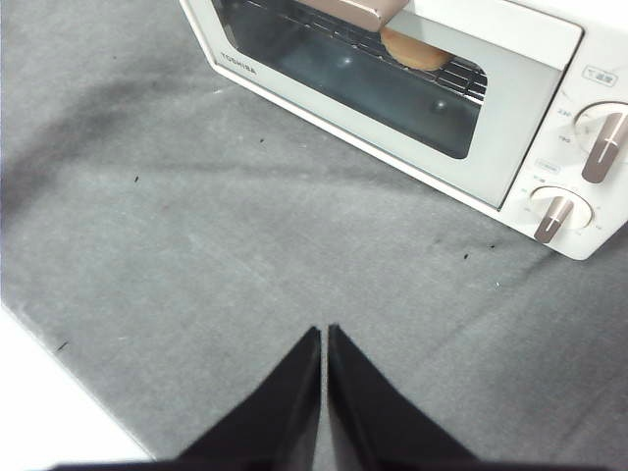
What is the distance between the camera and the grey mat at 197,246, in millimeters? Answer 'unknown' if you can't see it.
Answer:
386 millimeters.
